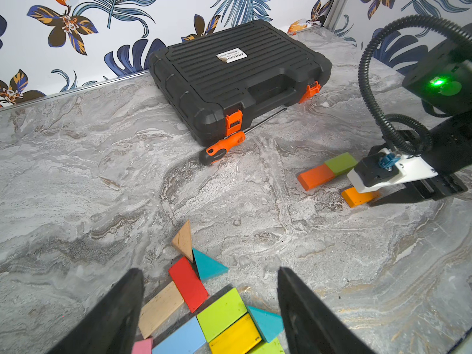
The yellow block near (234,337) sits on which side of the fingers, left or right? Right
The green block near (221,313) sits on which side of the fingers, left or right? Right
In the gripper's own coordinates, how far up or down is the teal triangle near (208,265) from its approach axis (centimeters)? 15.5 cm down
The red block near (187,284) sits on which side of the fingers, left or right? Left
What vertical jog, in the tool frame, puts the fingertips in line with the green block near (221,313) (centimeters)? 18.5 cm down
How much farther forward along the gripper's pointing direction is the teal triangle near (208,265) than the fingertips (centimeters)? 13.0 cm
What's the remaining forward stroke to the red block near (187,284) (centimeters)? 11.2 cm
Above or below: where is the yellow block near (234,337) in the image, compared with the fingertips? Below
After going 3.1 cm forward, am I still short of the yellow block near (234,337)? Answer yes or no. Yes
